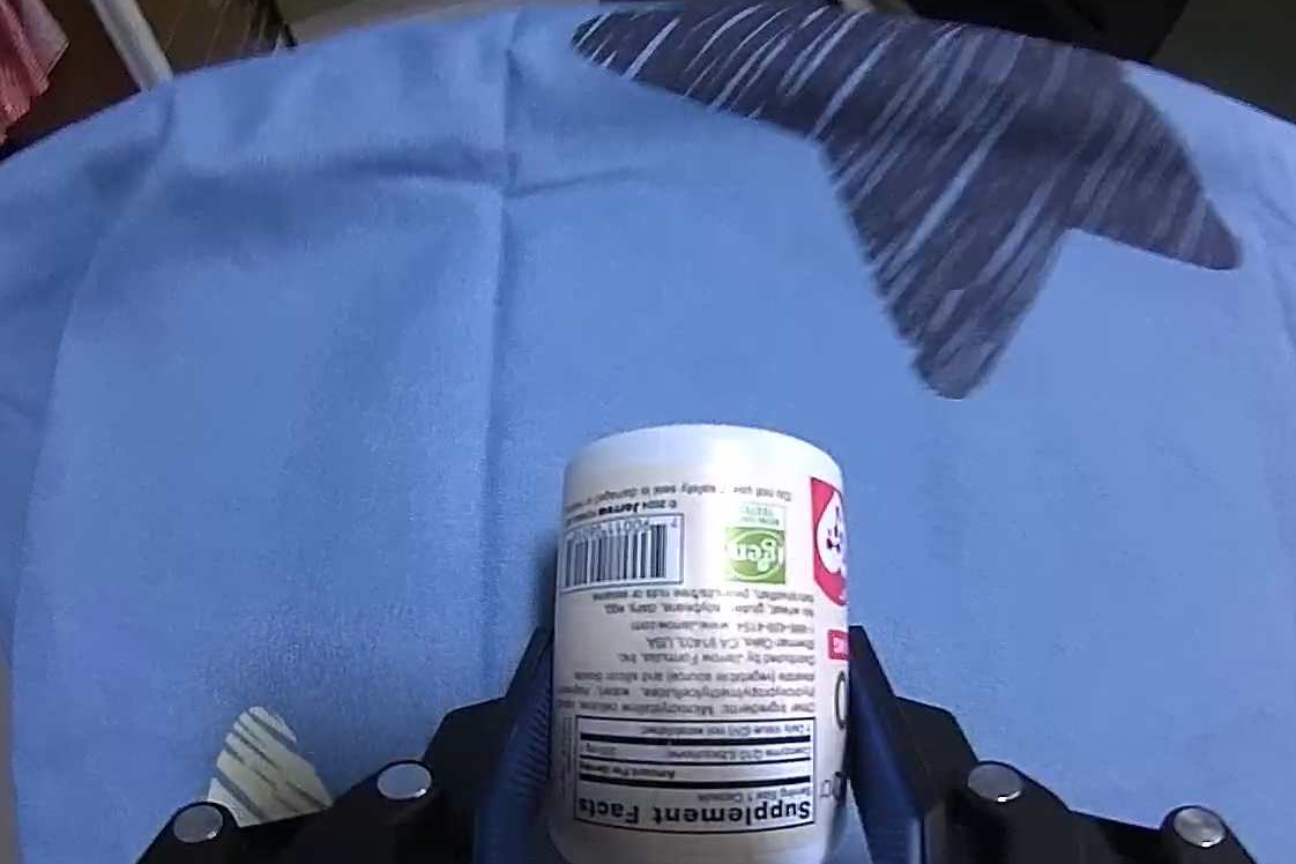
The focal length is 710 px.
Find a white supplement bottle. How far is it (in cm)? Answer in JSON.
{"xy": [698, 642], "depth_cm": 9.2}
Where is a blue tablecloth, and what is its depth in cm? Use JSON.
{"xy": [299, 411], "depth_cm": 15.6}
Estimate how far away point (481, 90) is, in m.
0.17
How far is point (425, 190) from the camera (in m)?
0.17
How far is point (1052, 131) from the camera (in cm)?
19.0
